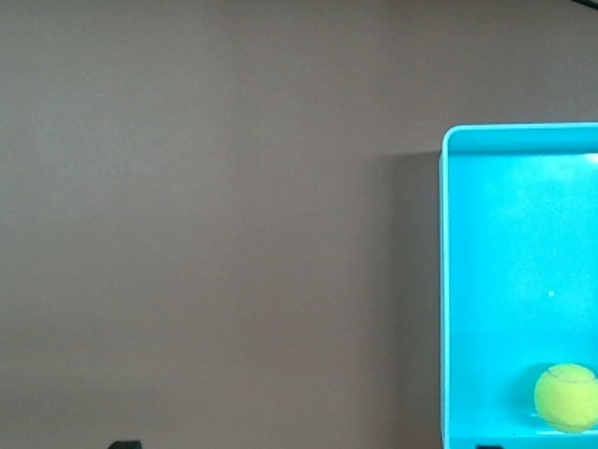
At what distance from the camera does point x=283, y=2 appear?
22.8 inches

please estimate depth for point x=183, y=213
23.4 inches

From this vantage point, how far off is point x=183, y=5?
23.3 inches

